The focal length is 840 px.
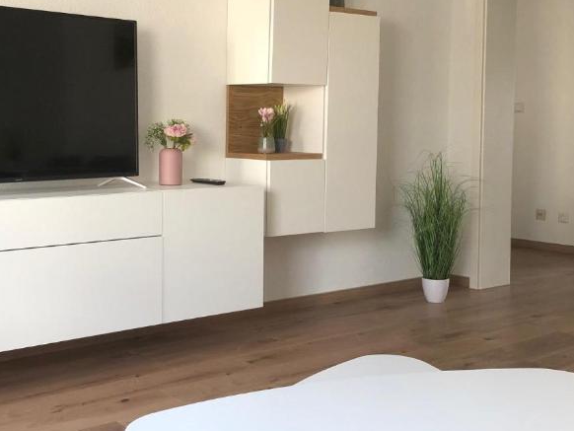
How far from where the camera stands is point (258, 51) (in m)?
3.95

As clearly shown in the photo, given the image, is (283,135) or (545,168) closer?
(283,135)

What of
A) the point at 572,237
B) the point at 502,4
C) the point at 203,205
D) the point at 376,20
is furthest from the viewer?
the point at 572,237

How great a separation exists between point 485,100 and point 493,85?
12 centimetres

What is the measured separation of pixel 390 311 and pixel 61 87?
219cm

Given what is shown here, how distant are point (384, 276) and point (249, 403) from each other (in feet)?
10.9

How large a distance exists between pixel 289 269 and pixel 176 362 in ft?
3.76

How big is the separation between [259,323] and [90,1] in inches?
68.9

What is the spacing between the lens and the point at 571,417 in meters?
1.85

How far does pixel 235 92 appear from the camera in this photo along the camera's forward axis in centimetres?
413

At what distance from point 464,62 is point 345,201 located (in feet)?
4.71

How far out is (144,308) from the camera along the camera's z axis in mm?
3409

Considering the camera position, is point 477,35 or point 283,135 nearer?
point 283,135

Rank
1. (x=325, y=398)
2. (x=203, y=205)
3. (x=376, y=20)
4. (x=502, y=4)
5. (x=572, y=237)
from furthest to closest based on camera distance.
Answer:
(x=572, y=237), (x=502, y=4), (x=376, y=20), (x=203, y=205), (x=325, y=398)

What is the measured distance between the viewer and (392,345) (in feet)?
12.8

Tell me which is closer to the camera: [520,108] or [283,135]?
[283,135]

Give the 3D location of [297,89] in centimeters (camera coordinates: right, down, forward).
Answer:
(5, -64, 428)

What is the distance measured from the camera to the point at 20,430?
2679 mm

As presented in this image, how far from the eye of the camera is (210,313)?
3688mm

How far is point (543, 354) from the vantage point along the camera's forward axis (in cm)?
385

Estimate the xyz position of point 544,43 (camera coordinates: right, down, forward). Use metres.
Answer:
(2.04, -1.37, 6.89)

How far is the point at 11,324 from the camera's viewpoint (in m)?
2.99

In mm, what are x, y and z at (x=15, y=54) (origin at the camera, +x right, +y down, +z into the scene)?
(-1045, -618, 3143)
